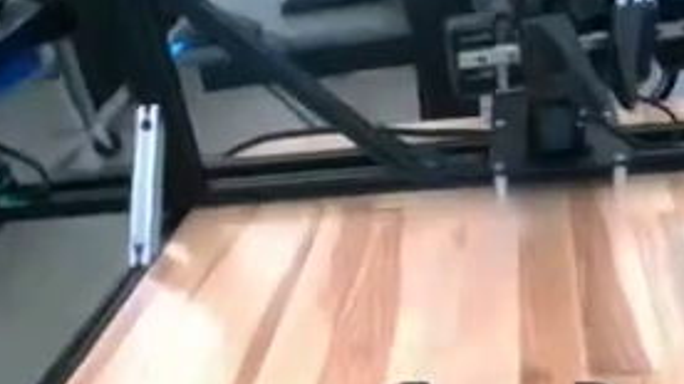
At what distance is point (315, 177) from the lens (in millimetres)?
805

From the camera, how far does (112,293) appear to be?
677 millimetres

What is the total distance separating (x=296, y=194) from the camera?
0.799 m

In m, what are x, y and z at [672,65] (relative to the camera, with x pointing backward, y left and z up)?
(-0.563, -0.237, 0.090)

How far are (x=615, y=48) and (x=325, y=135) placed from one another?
15.56 inches

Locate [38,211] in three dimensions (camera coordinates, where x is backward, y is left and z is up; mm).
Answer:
(-880, 316, -24)

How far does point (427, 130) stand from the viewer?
0.821 meters

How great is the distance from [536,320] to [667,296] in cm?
9.9

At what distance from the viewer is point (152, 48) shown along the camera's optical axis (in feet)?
2.481

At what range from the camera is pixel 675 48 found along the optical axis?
557 mm

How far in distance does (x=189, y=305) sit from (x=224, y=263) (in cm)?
6.6

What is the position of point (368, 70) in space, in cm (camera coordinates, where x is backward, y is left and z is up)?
(-111.3, -3.9, 16.2)

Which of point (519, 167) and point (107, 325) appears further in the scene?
point (519, 167)

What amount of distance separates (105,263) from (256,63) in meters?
0.309

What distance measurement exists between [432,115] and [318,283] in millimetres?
500

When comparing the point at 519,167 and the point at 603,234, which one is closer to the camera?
the point at 603,234

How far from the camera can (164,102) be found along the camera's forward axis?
2.542 feet

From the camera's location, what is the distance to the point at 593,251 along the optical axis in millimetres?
626

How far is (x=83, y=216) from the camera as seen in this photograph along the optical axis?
86.9 cm

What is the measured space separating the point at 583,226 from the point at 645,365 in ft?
0.625
